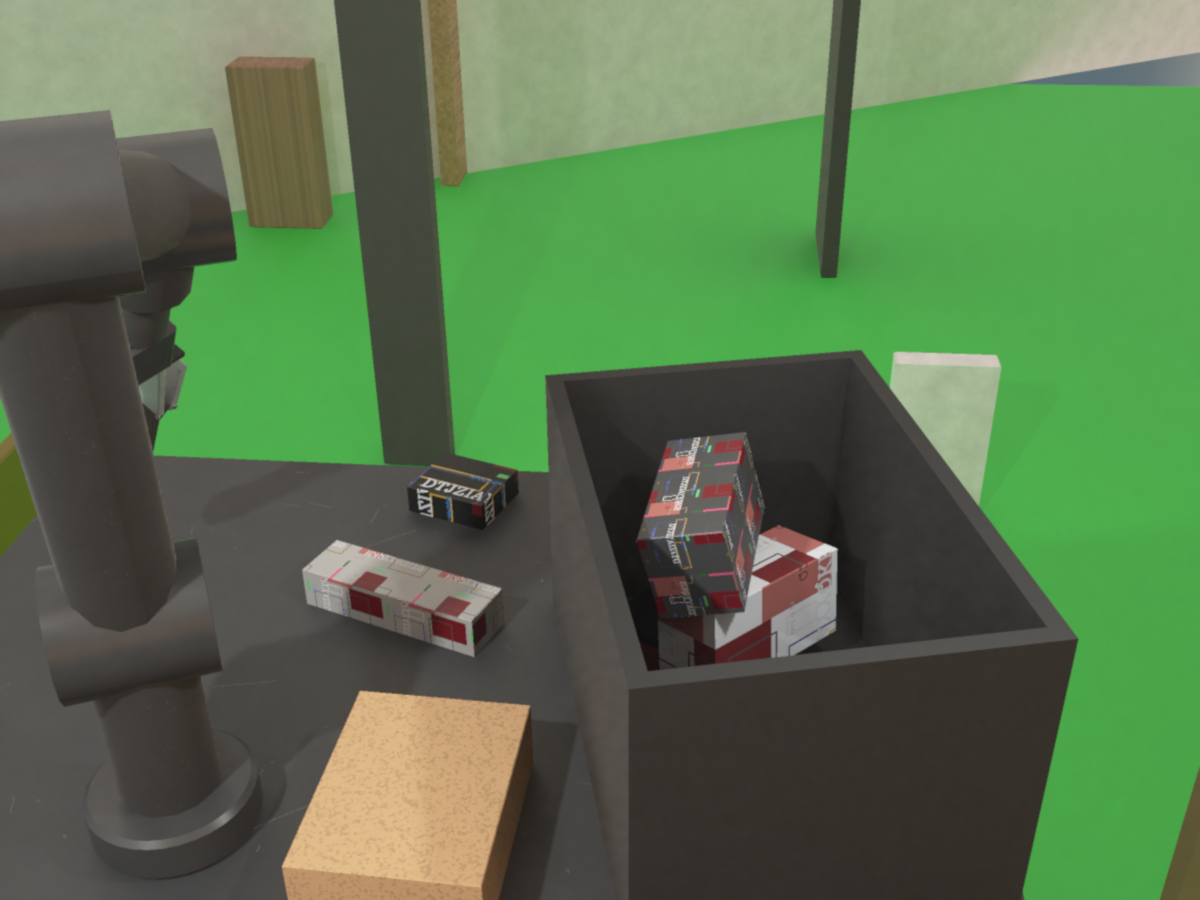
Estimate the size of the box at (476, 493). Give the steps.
Actual size ≈ 9.3 cm
Edge pixels: (416, 479), (509, 502)
Size in the image = √((509 - 416)² + (502 - 479)²) = 96 px
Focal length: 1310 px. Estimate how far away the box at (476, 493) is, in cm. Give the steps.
Depth = focal length · actual size / size in the image = 1310 · 9.3 / 96 = 126.9 cm
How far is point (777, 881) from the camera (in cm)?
80.8
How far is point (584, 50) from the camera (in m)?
4.40
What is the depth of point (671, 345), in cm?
324.6
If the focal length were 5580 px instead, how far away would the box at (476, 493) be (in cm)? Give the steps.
Depth = focal length · actual size / size in the image = 5580 · 9.3 / 96 = 540.6 cm
